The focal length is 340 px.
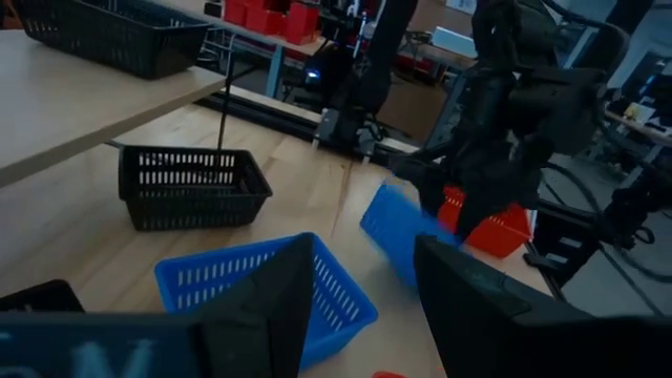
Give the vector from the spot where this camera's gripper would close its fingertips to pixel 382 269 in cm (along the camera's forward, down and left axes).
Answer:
(32.5, 7.9, -4.7)

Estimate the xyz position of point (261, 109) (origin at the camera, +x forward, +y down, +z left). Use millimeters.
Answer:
(744, -181, 167)

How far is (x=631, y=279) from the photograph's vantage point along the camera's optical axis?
7.824ft

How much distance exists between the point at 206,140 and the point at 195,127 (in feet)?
0.155

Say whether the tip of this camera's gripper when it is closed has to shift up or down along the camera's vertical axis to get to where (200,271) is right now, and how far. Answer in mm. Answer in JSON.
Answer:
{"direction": "down", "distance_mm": 49}

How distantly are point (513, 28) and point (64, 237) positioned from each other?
49.3 centimetres

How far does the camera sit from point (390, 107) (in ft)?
7.920

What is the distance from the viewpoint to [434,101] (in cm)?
233.5

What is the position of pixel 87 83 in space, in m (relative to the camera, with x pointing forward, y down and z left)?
(0.290, -0.094, 0.216)

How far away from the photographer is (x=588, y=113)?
305mm

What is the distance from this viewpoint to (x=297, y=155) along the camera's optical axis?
24.94 inches

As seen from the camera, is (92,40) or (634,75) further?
(634,75)

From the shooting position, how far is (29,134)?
0.207m

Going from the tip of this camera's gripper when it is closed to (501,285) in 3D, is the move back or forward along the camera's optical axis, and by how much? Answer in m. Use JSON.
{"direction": "back", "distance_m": 0.039}

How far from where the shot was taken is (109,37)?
31.1 centimetres

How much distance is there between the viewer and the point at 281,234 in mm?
432

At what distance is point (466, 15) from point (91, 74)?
2.657 meters

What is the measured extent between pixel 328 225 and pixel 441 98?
2089 millimetres

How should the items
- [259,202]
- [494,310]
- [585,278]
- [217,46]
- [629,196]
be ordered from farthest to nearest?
1. [217,46]
2. [585,278]
3. [629,196]
4. [259,202]
5. [494,310]

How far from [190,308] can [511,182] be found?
0.327m

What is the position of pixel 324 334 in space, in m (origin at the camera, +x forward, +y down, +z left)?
(0.314, 0.131, 0.012)

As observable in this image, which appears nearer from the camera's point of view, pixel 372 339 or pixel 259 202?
pixel 372 339

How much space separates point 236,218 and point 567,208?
72.3cm

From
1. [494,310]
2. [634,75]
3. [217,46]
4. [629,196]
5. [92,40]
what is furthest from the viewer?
[634,75]

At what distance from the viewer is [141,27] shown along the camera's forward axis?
11.82 inches

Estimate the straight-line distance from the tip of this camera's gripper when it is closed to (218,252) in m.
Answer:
0.222

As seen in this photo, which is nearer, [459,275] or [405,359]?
[459,275]
